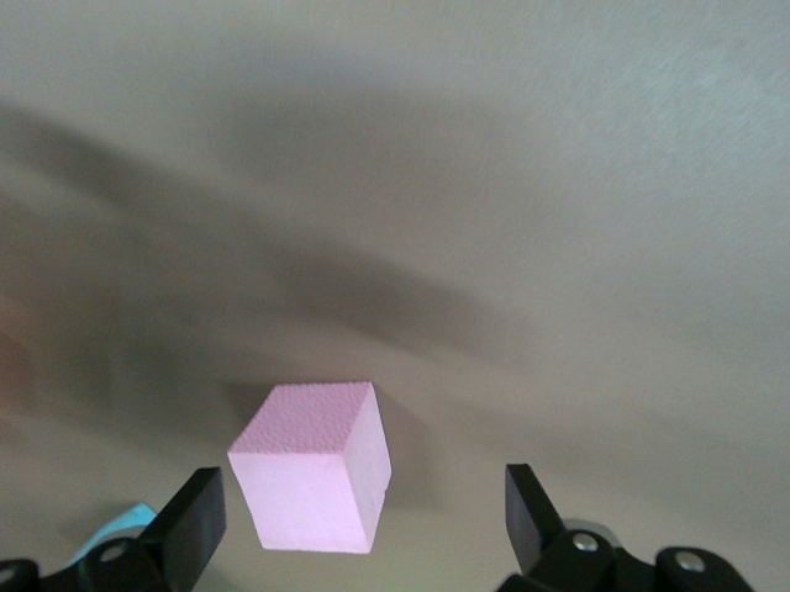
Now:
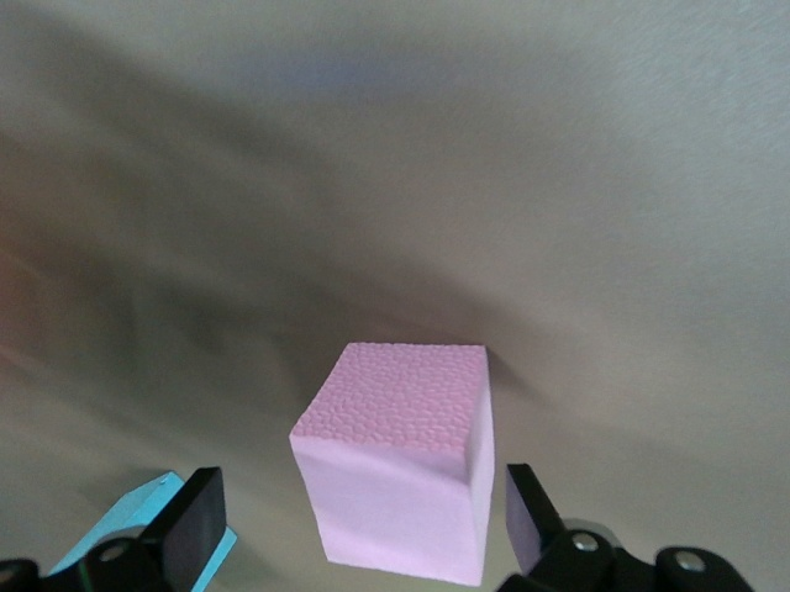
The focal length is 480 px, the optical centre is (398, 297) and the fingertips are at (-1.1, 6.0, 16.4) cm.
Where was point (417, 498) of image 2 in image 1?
[318, 491]
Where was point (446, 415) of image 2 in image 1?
[334, 431]
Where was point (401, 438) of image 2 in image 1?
[303, 448]
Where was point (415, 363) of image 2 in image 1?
[320, 397]
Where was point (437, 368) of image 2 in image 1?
[335, 399]
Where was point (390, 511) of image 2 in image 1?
[302, 502]
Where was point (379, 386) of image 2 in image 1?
[293, 415]
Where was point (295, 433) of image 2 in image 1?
[231, 451]
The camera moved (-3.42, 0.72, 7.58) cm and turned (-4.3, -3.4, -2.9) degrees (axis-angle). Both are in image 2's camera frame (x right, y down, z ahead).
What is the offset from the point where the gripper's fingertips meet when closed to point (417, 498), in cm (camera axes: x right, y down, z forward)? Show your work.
Match in image 1: (318, 491)
Lens distortion: small
With the camera's turn undone = (318, 491) rotated by (4.3, 3.4, 2.9) degrees = (340, 445)
Parallax in x = 340 - 417 = -77 px
Pixels from centre = 340 - 398 = -58 px
Depth = (focal length × move right - pixels from centre × move ahead) / parallax = (480 × (-3.42) - (-58) × 7.58) / (-77) = (-1641.6 - (-439.64)) / (-77) = -1201.96 / (-77) = 15.6 cm
Right of the camera = (x - centre x) × depth / focal length = (417 - 398) × 15.6 / 480 = 0.6 cm
Down from the camera = (y - centre y) × depth / focal length = (498 - 297) × 15.6 / 480 = 6.5 cm
From the fingertips = (right, down, depth) - fingertips = (0.6, 6.5, 15.6) - (-1.1, 6.0, 16.4) = (1.7, 0.5, -0.8) cm
Between the fingers? yes
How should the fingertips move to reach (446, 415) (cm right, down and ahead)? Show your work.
Match in image 1: (334, 431)
Lens distortion: small
With the camera's turn undone = (334, 431) rotated by (4.3, 3.4, 2.9) degrees = (358, 390)
Parallax in x = 358 - 446 = -88 px
Pixels from centre = 358 - 398 = -40 px
Depth = (focal length × move right - pixels from centre × move ahead) / parallax = (480 × (-3.42) - (-40) × 7.58) / (-88) = (-1641.6 - (-303.2)) / (-88) = -1338.4 / (-88) = 15.2 cm
Right of the camera = (x - centre x) × depth / focal length = (446 - 398) × 15.2 / 480 = 1.5 cm
Down from the camera = (y - centre y) × depth / focal length = (415 - 297) × 15.2 / 480 = 3.7 cm
From the fingertips = (right, down, depth) - fingertips = (1.5, 3.7, 15.2) - (-1.1, 6.0, 16.4) = (2.6, -2.3, -1.2) cm
Between the fingers? no
